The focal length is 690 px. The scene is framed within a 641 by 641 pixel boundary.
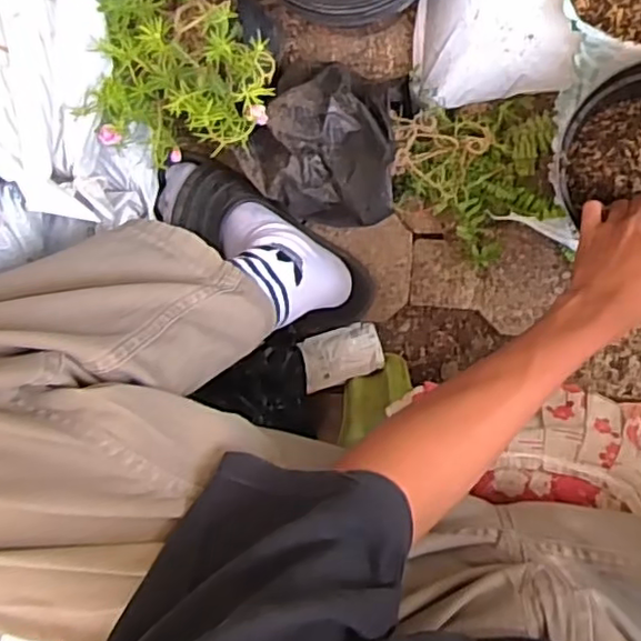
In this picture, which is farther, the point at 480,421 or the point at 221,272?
the point at 221,272

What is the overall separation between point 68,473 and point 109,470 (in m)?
0.02

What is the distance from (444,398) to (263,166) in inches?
12.52

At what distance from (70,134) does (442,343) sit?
44.0 centimetres

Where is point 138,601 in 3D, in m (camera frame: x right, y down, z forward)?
(-0.093, 0.144, 0.364)

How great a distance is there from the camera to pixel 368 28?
68.8 centimetres

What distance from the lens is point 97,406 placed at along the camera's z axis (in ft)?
1.30

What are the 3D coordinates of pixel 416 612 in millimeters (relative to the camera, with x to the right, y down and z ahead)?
(59, 179, 435)

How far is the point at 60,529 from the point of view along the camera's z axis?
357 mm

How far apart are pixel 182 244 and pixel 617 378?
486mm

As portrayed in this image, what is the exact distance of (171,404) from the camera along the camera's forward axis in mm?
431

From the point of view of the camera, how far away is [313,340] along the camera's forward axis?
2.530ft

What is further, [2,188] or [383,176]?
[383,176]

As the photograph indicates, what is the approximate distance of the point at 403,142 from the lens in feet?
2.12

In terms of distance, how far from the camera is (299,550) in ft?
1.21

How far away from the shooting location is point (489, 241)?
0.71 meters

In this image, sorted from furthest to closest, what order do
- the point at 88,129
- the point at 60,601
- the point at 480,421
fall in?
1. the point at 88,129
2. the point at 480,421
3. the point at 60,601

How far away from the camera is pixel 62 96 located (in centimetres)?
54.9

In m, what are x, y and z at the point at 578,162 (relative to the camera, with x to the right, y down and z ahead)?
(0.247, -0.151, 0.648)

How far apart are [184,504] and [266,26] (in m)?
0.46

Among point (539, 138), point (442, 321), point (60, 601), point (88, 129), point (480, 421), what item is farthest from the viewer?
point (442, 321)

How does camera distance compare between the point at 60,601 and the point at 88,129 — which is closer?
the point at 60,601

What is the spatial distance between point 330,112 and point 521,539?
15.01 inches
